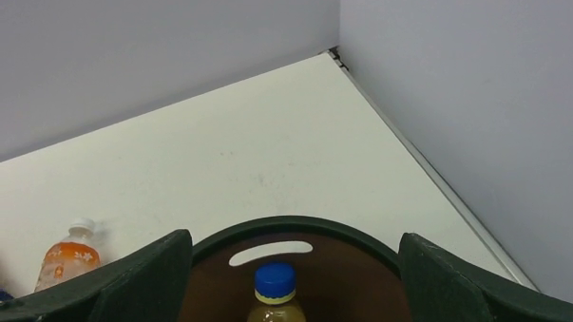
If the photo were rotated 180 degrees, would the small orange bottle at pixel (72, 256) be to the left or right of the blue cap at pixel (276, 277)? right
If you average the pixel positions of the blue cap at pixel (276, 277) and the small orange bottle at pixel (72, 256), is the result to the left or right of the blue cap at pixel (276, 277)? left
